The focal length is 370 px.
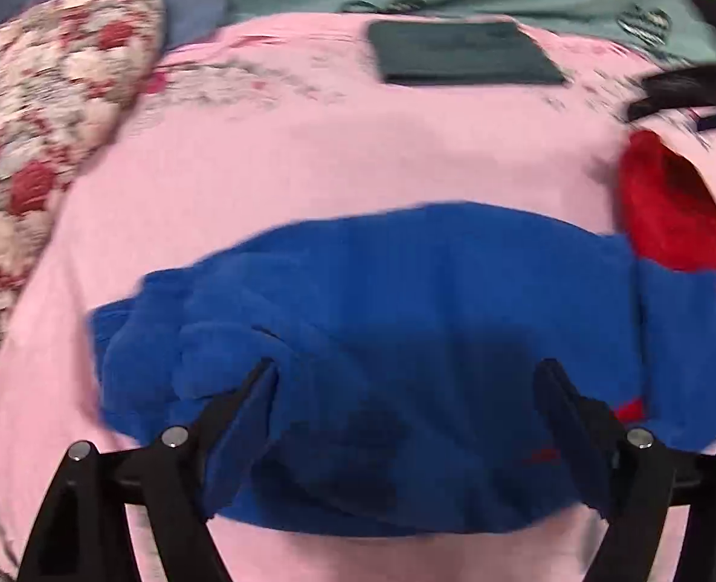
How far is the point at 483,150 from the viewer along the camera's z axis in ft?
1.04

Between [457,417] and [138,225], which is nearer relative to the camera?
[457,417]

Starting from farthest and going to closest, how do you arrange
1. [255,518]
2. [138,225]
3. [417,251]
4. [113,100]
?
1. [113,100]
2. [138,225]
3. [417,251]
4. [255,518]

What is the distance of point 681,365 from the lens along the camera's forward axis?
152 mm

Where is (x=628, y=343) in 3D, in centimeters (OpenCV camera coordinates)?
(14.8, 3.3, 16.6)

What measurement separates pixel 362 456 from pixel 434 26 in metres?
0.55

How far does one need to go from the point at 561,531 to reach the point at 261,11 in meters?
0.80

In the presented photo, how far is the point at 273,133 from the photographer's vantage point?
13.82 inches

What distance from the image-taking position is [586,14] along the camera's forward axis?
46.3cm

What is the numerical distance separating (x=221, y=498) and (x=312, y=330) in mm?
107

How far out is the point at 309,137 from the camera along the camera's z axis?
0.34m

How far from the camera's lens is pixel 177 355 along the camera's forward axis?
16.7 centimetres

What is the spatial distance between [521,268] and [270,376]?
0.469 feet

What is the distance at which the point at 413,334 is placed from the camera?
17.5 cm

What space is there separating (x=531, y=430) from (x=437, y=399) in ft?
0.15

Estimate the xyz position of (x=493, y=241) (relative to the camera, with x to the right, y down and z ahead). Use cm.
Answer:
(7.6, -2.7, 19.7)

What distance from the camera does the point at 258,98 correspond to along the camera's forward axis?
39.8 cm

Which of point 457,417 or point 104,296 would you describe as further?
point 104,296

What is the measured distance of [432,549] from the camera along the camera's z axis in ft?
0.46

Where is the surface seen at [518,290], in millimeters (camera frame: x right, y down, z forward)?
(83, 0, 180)

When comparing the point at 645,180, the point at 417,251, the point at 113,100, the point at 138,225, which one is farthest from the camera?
the point at 113,100

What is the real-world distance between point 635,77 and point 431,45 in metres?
0.38

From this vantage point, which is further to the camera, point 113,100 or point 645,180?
point 113,100
